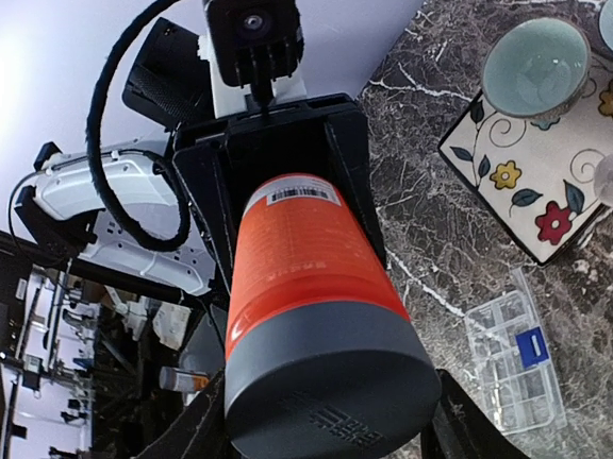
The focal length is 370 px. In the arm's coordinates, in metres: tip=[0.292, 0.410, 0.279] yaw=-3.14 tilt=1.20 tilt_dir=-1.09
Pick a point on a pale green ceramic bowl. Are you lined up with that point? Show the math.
Pale green ceramic bowl: at (535, 70)
Spot straight below the gripper: (572, 367)
Offset right in the image ≈ 0.060 m (measured in the arm's xy plane; from this camera angle, the point appears left of the landing spot)
Offset up in the image ≈ 0.275 m
Image right, in the arm's axes = (cos(yaw), sin(yaw)) = (cos(-3.14), sin(-3.14)) = (-1.000, -0.002)
Image up, in the arm's axes = (-sin(yaw), cos(yaw)) = (0.002, -1.000)
Move = offset right × image right + offset up × image up = 0.060 × (-1.000, -0.002) + 0.275 × (0.002, -1.000) = (-0.059, -0.275) m
New position = tip + move = (0.292, 0.410) + (-0.059, -0.275) = (0.233, 0.135) m
Distance to move = √((-0.059)² + (-0.275)²) = 0.281 m
Lined up (within 0.02 m)? 0.281 ≥ 0.02, so no
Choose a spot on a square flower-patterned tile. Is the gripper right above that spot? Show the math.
Square flower-patterned tile: at (528, 169)
Spot straight below the gripper: (572, 367)
Offset right in the image ≈ 0.004 m
Offset up in the image ≈ 0.197 m
Image right, in the arm's axes = (cos(yaw), sin(yaw)) = (cos(-3.14), sin(-3.14)) = (-1.000, -0.002)
Image up, in the arm's axes = (-sin(yaw), cos(yaw)) = (0.002, -1.000)
Move = offset right × image right + offset up × image up = 0.004 × (-1.000, -0.002) + 0.197 × (0.002, -1.000) = (-0.004, -0.197) m
New position = tip + move = (0.292, 0.410) + (-0.004, -0.197) = (0.288, 0.213) m
Distance to move = √((-0.004)² + (-0.197)²) = 0.197 m
Lined up (within 0.02 m)? 0.197 ≥ 0.02, so no
